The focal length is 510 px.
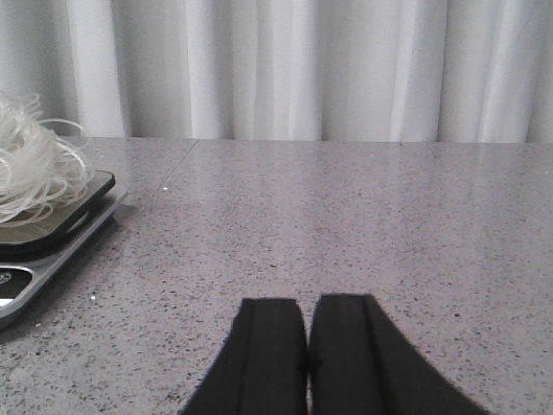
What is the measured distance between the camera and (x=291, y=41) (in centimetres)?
68.8

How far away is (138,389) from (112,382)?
1.5cm

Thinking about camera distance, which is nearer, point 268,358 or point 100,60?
point 268,358

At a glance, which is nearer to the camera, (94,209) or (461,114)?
(94,209)

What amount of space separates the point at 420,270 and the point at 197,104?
0.45 metres

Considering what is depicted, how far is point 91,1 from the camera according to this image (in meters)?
0.68

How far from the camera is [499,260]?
388 millimetres

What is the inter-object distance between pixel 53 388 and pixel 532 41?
2.208 feet

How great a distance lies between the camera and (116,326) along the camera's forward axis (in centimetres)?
31.2

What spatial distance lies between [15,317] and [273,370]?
0.27m

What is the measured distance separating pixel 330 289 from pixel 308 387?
265 mm

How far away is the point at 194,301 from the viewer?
0.34 m

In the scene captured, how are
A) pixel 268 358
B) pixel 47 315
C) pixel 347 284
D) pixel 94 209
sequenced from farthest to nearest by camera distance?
pixel 94 209, pixel 347 284, pixel 47 315, pixel 268 358

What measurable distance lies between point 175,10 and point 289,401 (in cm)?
69.8

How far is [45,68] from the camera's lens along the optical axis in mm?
738

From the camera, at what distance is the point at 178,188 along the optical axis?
1.754 ft

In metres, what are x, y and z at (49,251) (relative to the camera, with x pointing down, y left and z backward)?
(0.029, 0.150, -0.350)

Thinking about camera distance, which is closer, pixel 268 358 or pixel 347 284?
pixel 268 358

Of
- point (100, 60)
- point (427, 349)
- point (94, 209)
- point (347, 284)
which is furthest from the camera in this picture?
point (100, 60)

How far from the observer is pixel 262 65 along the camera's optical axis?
717 mm

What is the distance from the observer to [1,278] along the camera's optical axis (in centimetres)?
31.9

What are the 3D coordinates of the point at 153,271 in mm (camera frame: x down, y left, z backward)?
(45, 88, -374)

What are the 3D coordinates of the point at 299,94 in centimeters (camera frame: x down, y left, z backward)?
(-15.7, -3.2, -71.3)
